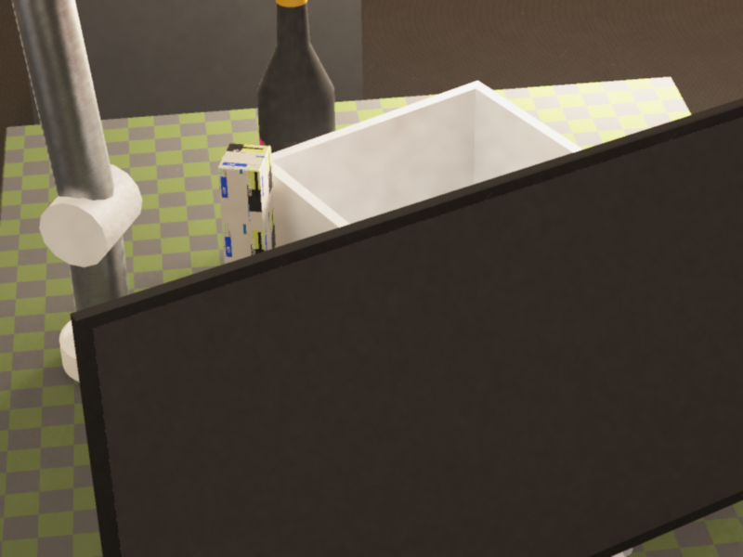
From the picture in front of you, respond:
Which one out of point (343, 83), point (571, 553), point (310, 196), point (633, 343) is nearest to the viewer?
point (633, 343)

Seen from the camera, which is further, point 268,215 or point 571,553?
point 268,215

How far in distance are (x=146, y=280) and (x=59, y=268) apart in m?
0.09

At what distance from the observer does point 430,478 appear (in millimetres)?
1203

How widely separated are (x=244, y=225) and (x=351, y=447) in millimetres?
536

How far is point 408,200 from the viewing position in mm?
1832

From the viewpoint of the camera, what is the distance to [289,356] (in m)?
1.08

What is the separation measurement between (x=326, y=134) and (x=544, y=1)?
6.536 feet

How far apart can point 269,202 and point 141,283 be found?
9.09 inches

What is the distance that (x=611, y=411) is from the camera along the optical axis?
4.143ft

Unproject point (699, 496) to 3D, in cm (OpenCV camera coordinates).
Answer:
(24.6, 16.3, 136.6)

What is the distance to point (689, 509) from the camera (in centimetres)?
136.8

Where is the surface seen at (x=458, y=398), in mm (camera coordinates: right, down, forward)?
(56, 78, 1177)

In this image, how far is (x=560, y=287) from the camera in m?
1.17

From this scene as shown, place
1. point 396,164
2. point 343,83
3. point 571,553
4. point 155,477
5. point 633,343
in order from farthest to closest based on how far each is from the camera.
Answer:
point 343,83 > point 396,164 > point 571,553 > point 633,343 > point 155,477

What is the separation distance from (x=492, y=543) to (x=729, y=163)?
30.9cm

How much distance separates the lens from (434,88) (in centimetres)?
339.7

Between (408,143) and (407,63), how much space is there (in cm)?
170.8

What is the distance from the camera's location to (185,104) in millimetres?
2826

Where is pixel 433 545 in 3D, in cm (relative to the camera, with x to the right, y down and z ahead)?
(4.2, 18.1, 123.9)

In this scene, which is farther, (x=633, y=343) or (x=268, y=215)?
(x=268, y=215)

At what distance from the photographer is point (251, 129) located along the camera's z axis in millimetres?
2088

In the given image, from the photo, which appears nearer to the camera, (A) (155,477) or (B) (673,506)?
(A) (155,477)
